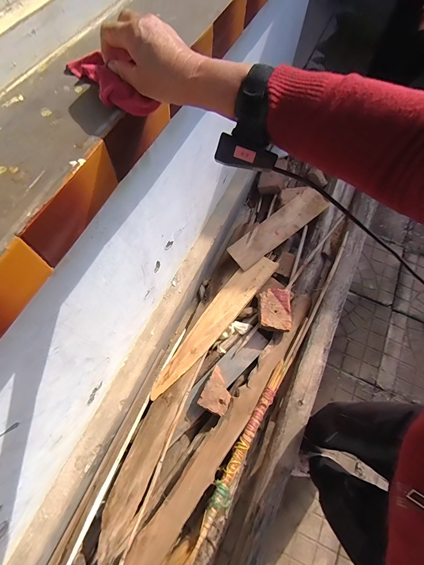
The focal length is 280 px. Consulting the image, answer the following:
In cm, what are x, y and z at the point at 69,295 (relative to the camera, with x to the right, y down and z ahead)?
(-25.1, 2.3, 50.2)

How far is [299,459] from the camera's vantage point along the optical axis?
3.554 ft

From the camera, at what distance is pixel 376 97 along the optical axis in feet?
0.82

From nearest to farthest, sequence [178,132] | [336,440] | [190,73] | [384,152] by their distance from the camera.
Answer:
[384,152] < [190,73] < [336,440] < [178,132]

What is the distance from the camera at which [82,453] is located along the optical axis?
81.5 cm

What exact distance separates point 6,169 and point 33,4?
0.763 ft

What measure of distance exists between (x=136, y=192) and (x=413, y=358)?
139.5 centimetres

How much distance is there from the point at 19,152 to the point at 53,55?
185 millimetres

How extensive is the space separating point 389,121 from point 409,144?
2.6 centimetres

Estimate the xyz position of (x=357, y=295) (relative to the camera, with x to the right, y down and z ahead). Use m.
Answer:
(0.727, 0.067, 1.422)

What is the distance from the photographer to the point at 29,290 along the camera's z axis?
0.32 metres

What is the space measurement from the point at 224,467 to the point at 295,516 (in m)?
0.43

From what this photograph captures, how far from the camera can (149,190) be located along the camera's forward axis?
1.984 feet

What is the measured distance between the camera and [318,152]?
301 millimetres

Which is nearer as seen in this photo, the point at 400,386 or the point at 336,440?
the point at 336,440

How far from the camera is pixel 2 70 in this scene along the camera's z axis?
0.35 metres

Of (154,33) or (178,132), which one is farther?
(178,132)

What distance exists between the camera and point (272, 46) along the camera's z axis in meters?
1.25

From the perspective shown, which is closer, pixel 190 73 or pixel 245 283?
pixel 190 73

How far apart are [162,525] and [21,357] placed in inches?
26.97

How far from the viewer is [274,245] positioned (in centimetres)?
121.2

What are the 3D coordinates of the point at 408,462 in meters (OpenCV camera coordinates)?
(0.190, 0.174, 0.275)

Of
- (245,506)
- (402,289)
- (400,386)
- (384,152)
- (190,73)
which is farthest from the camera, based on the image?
(402,289)
